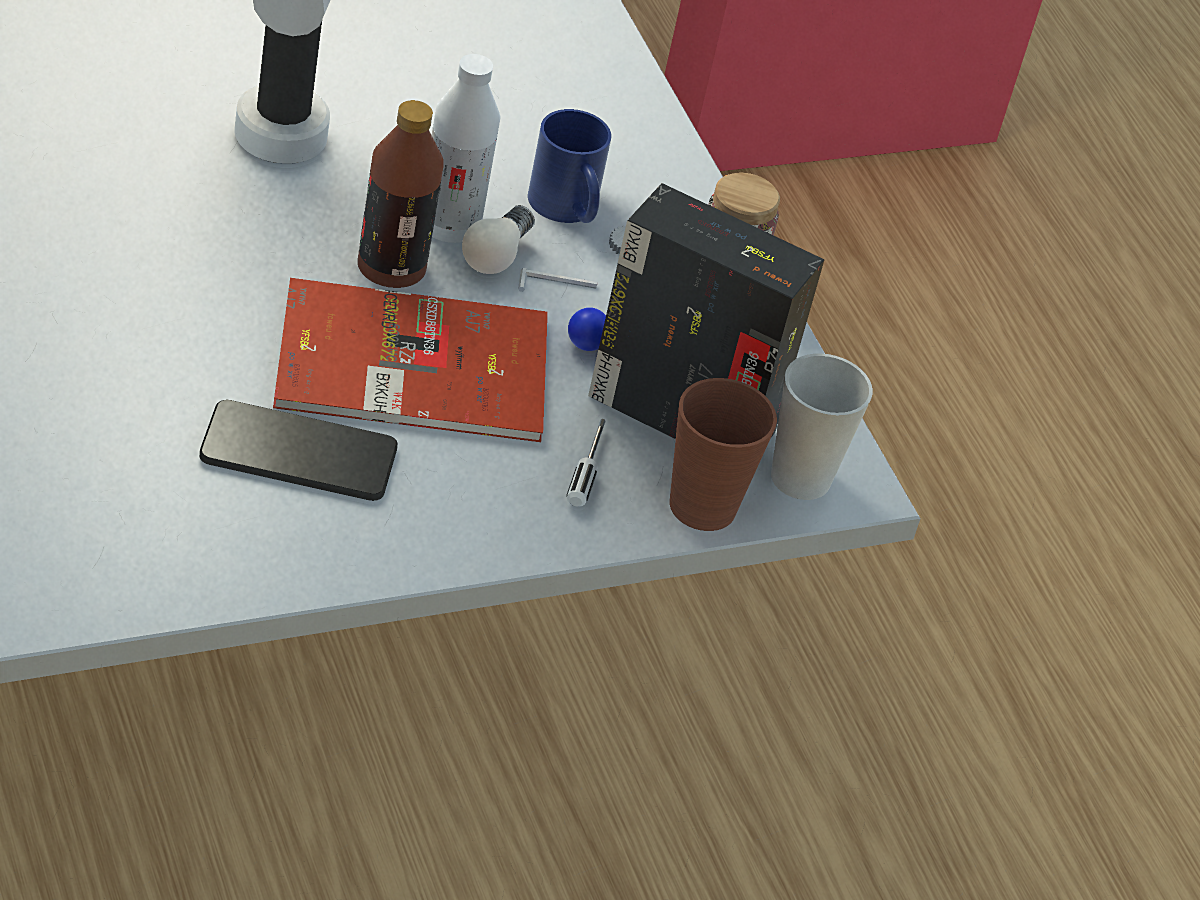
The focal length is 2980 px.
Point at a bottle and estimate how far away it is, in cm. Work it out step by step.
Location: (465, 148)
Edge pixels: (436, 143), (493, 153)
Span in pixels = √((493 - 436)² + (153 - 143)²) = 58 px
True span ≈ 5.2 cm
Distance = focal length · true span / span in pixels = 2980 · 5.2 / 58 = 267.2 cm
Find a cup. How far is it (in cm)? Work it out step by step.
Location: (717, 450)
Edge pixels: (679, 520), (741, 382)
Span in pixels = √((741 - 679)² + (520 - 382)²) = 151 px
True span ≈ 12.9 cm
Distance = focal length · true span / span in pixels = 2980 · 12.9 / 151 = 254.6 cm
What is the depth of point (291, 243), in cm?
269.8
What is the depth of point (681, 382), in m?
2.55
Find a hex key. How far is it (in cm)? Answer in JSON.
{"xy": [552, 278], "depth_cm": 271.7}
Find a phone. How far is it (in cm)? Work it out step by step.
Location: (299, 450)
Edge pixels: (207, 429), (390, 470)
Span in pixels = √((390 - 207)² + (470 - 429)²) = 188 px
True span ≈ 15.7 cm
Distance = focal length · true span / span in pixels = 2980 · 15.7 / 188 = 248.9 cm
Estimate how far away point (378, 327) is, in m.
2.62
